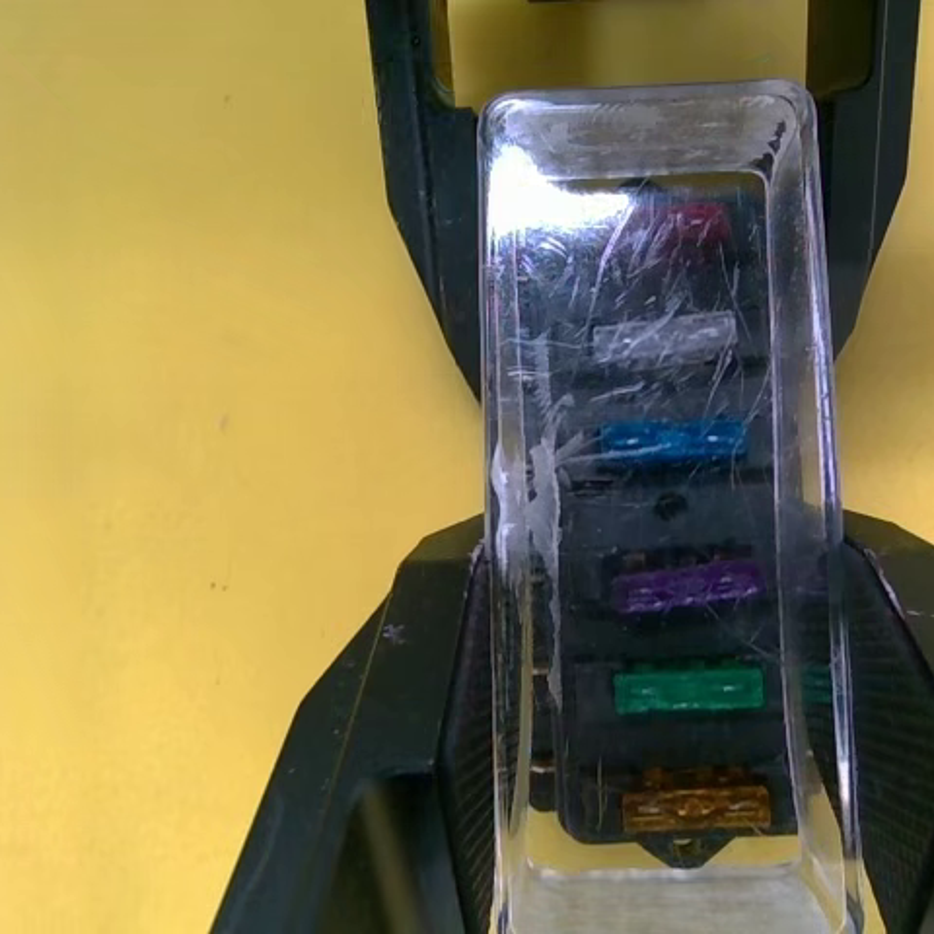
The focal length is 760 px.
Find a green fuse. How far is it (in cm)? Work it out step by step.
Pixel: (687, 689)
Edges: (616, 692), (761, 686)
Span in the image = sqrt((761 - 616)^2 + (692 - 686)^2) = 145 px
Physical span: about 1.7 cm
Distance from the camera = focal length * physical span / span in the image = 760 * 1.7 / 145 = 8.9 cm
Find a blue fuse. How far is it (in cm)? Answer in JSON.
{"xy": [672, 438], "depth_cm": 9.0}
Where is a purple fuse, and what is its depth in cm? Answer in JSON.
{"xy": [687, 582], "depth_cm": 9.0}
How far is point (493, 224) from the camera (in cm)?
9.6
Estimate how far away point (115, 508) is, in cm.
13.6
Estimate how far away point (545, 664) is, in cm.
9.1
